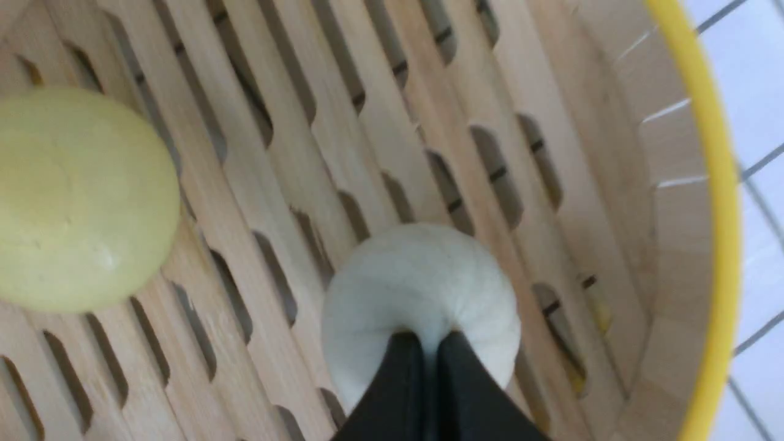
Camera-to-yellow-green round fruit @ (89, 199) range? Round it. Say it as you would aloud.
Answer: fourteen centimetres
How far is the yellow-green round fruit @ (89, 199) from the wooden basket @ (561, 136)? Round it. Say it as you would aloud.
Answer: thirteen centimetres
